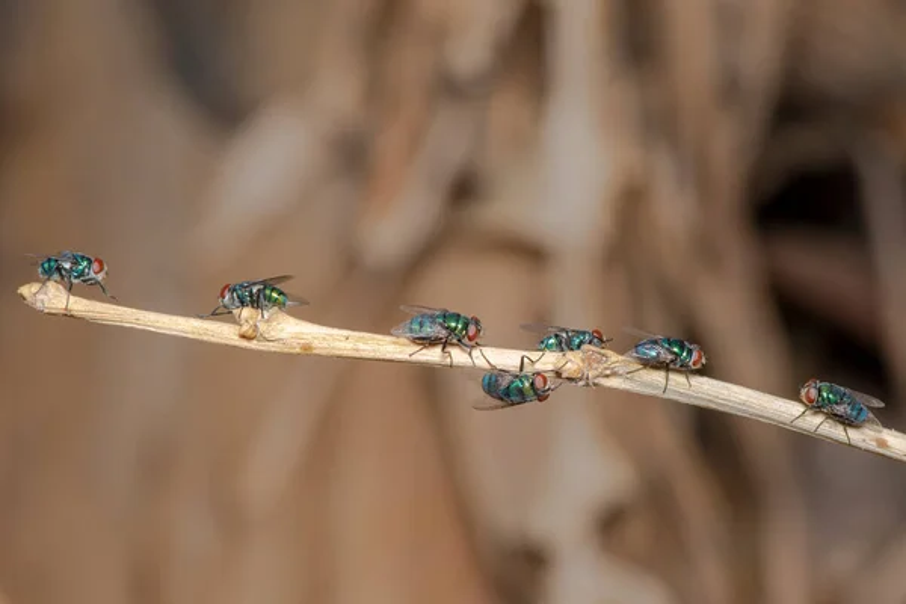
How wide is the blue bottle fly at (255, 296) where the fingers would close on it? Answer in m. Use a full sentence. For the blue bottle fly at (255, 296), the width is 0.004 m.
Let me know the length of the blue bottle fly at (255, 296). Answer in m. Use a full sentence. Tip to tip, the blue bottle fly at (255, 296) measures about 0.013 m.
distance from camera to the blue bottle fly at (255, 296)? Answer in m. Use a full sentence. The camera sees the blue bottle fly at (255, 296) at a depth of 0.178 m.
